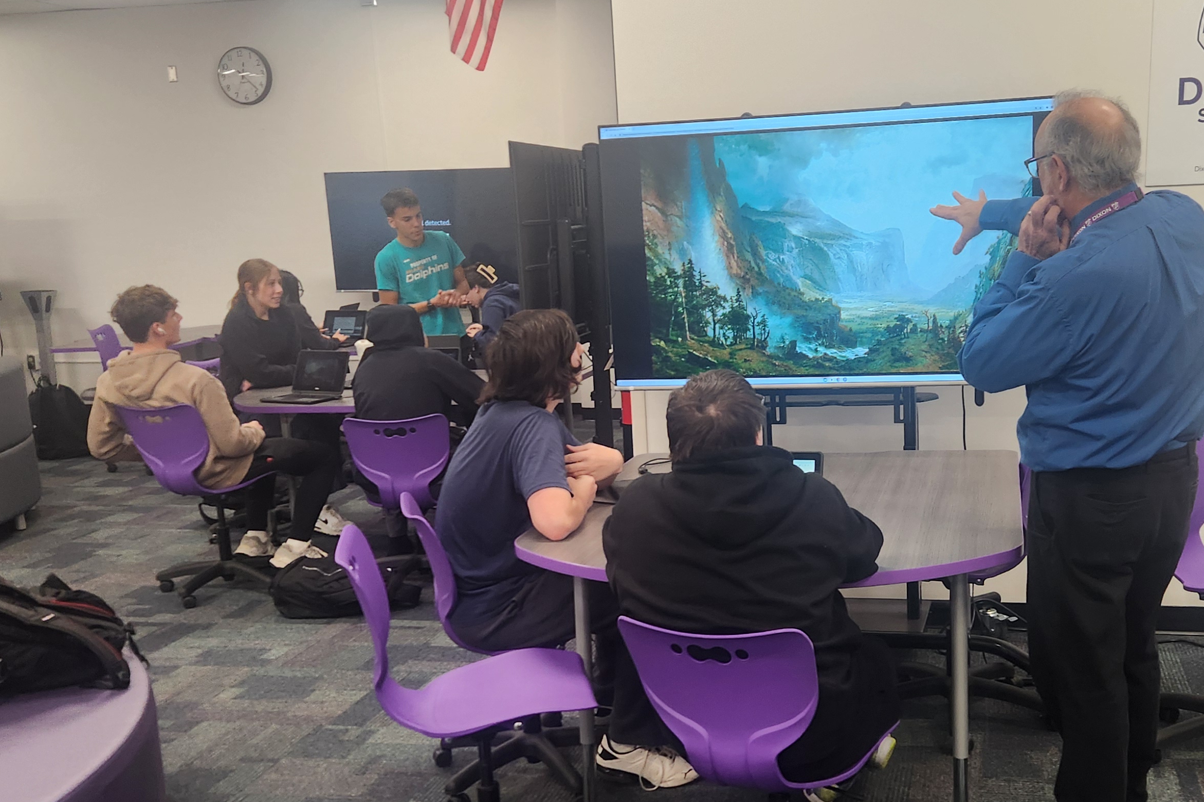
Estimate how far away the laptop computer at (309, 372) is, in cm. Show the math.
Edge pixels: (273, 395), (343, 395)
True size ≈ 30.1 cm
Size in the image = 343 − 273 = 70 px
Focal length ≈ 1240 px
Depth = focal length × true size ÷ size in the image = 1240 × 30.1 ÷ 70 = 533.2 cm
